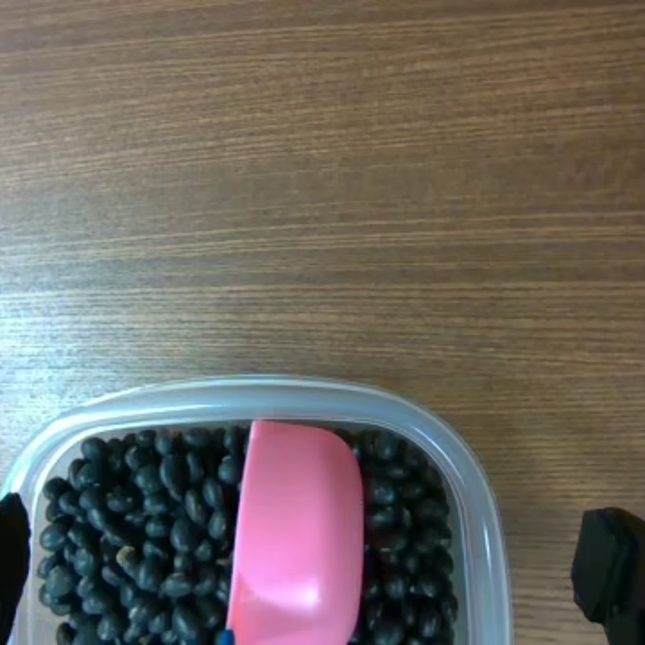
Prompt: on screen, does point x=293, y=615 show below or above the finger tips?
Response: In the shot, point x=293, y=615 is below the finger tips.

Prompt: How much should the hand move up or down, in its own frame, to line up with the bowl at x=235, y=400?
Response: It's 25 millimeters down.

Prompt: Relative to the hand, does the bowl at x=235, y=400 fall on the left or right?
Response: Going by the photo, left.

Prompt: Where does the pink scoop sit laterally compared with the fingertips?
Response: Close to 3 millimeters left.

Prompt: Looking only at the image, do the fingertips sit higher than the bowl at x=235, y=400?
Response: No.

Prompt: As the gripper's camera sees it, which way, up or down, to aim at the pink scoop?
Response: Looks like down.

